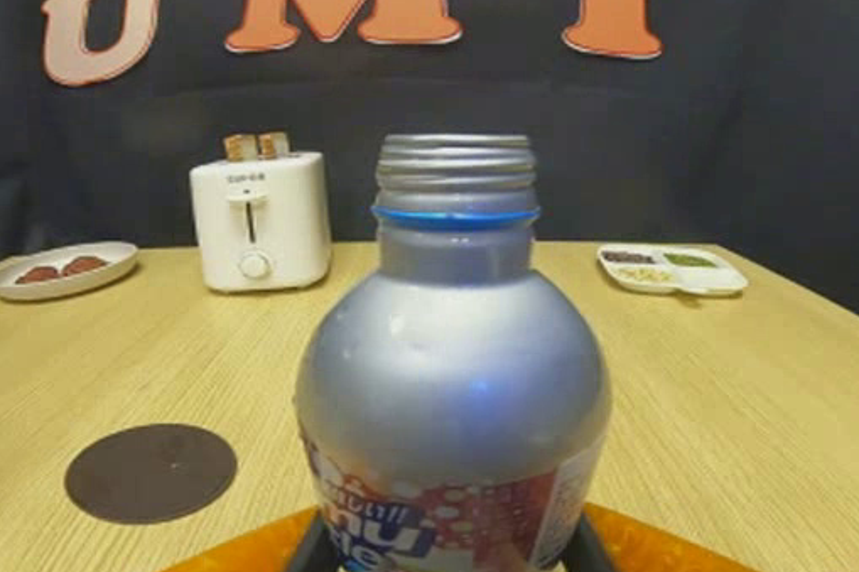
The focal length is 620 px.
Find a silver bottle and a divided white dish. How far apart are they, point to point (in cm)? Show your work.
Silver bottle: at (453, 402), depth ≈ 9.5 cm
Divided white dish: at (672, 270), depth ≈ 53.5 cm
Offset in the image plane ≈ 21.0 cm
Depth offset = 53.5 − 9.5 = 44.0 cm
Distance = √(offset in the image plane² + depth offset²) = √(21.0² + 44.0²) = 48.8 cm
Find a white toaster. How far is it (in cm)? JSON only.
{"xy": [259, 220], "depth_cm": 45.4}
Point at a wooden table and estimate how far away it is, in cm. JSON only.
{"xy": [824, 436], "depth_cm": 26.9}
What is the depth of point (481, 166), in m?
0.088
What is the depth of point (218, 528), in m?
0.195
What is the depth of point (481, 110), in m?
0.688
